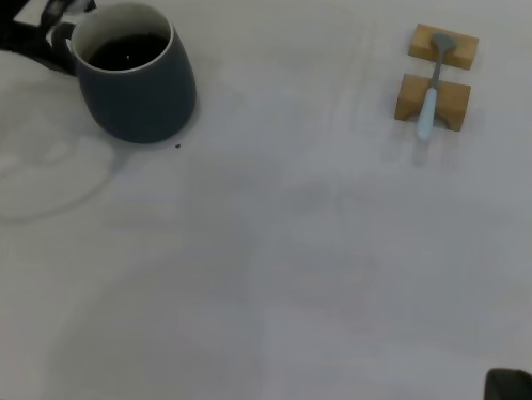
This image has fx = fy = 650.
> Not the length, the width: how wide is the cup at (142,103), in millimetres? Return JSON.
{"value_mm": 88}
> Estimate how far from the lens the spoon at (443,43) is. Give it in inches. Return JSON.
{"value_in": 24}
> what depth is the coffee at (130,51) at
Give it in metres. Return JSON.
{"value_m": 0.55}
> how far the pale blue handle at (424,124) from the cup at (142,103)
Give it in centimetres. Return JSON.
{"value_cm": 23}
